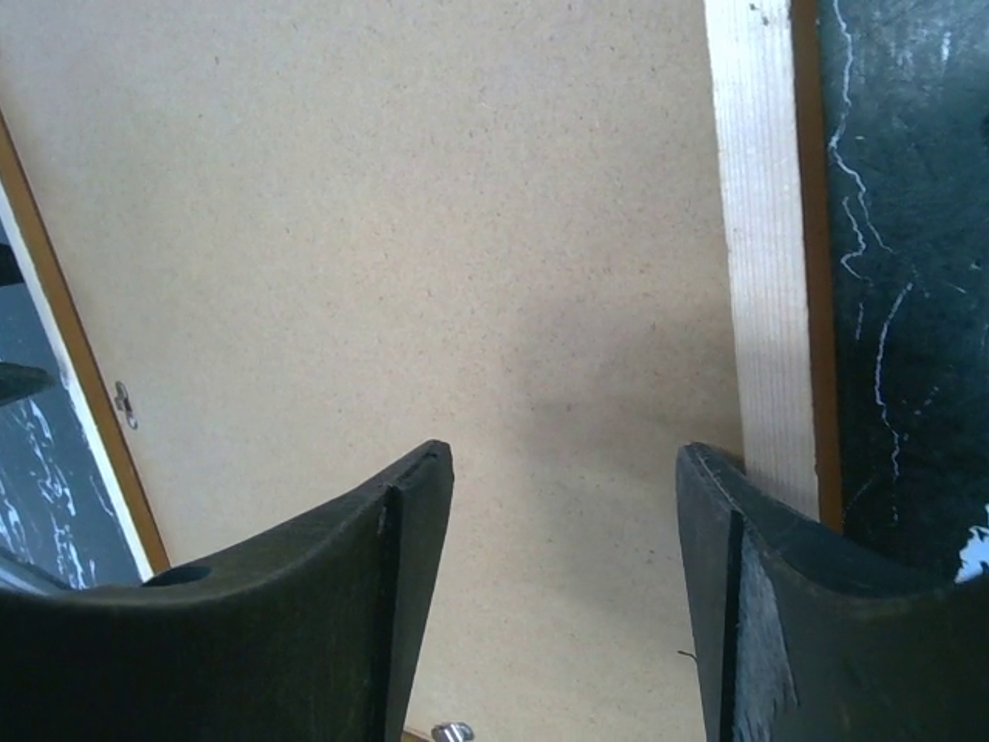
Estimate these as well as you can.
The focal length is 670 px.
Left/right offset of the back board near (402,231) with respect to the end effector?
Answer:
Left by 1.7 in.
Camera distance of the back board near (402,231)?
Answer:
7.3 in.
